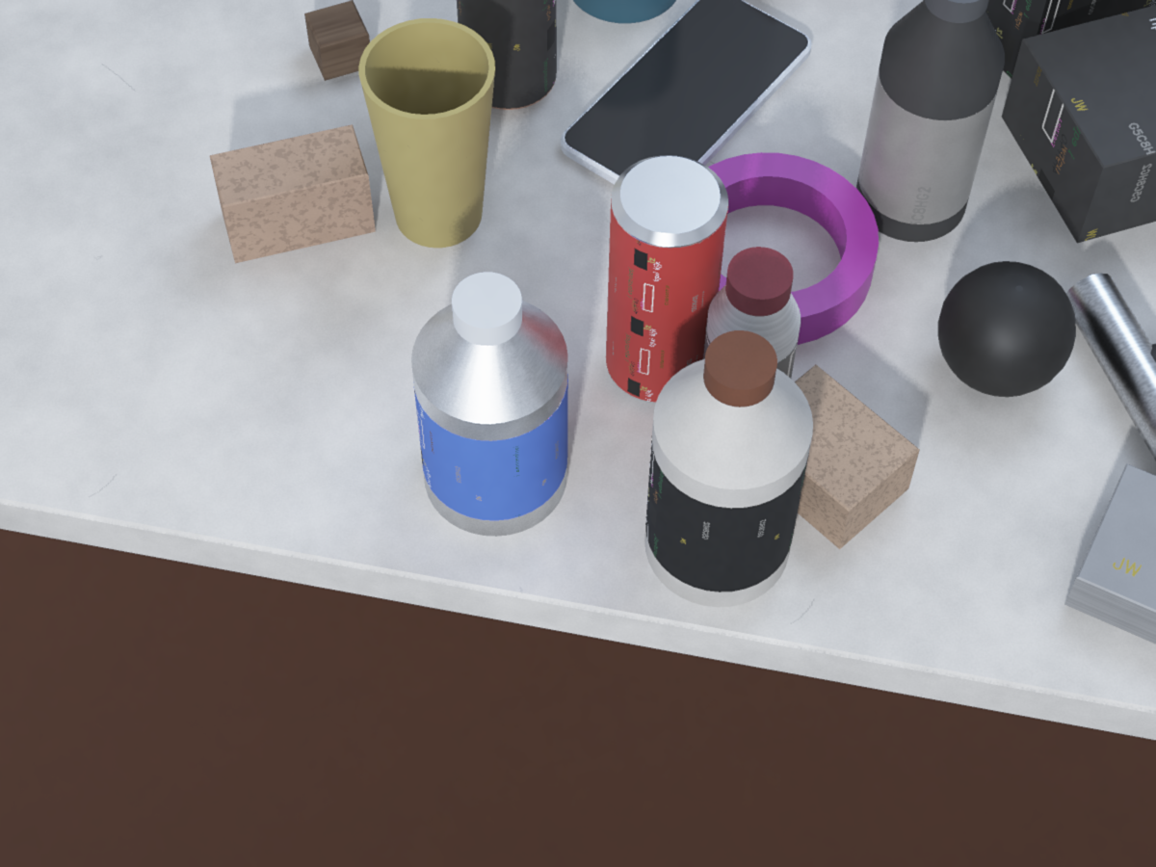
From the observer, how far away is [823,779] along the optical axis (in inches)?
74.29

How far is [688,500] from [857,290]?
19.9 centimetres

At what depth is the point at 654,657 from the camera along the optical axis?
1.954 m

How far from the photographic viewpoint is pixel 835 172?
1060 millimetres

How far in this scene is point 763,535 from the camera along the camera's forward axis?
0.898 metres

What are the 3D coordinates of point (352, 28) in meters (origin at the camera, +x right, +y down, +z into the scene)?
(-0.124, -0.222, 1.107)

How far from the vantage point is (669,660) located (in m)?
1.953

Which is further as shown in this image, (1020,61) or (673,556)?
(1020,61)

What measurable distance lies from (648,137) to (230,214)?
23.1 cm

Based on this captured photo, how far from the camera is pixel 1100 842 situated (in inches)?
73.06

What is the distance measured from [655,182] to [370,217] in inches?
7.93

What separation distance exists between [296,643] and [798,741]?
491 mm

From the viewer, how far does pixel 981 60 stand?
967 mm

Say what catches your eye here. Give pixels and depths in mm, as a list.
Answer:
- bottle [726, 473]: 856 mm
- block [336, 39]: 1103 mm

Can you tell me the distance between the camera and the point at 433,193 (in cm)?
101.7

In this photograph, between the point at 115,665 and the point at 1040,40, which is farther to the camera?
the point at 115,665

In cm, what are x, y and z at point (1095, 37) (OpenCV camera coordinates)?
(27.2, -20.8, 106.1)
